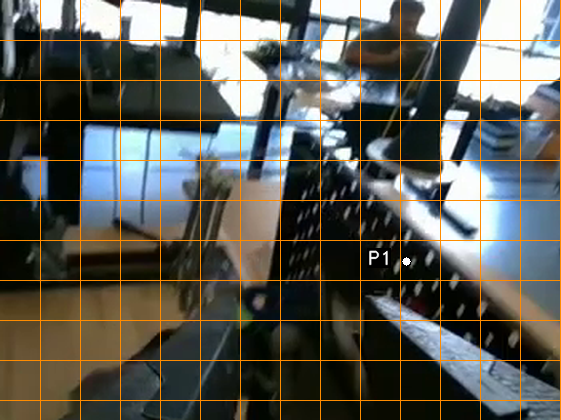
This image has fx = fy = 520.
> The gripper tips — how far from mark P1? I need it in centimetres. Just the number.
25.7
